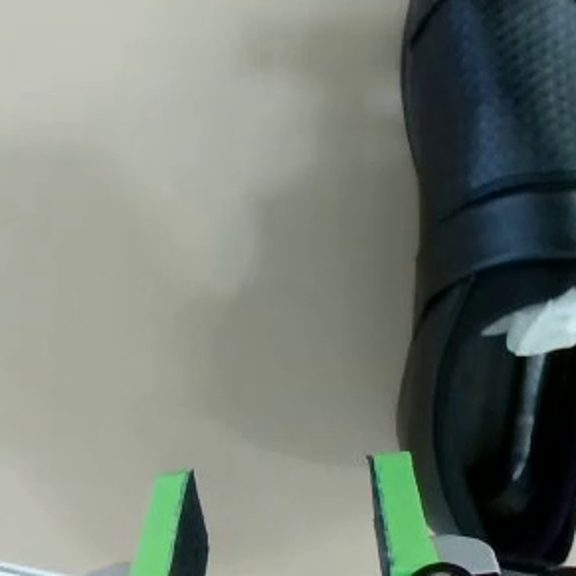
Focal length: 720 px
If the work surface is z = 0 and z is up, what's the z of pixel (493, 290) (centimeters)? 8.5 centimetres
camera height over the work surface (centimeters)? 28.6 centimetres
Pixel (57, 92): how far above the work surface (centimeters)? 0.0 centimetres
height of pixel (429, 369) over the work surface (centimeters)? 6.9 centimetres
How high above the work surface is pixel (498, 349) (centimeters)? 5.9 centimetres
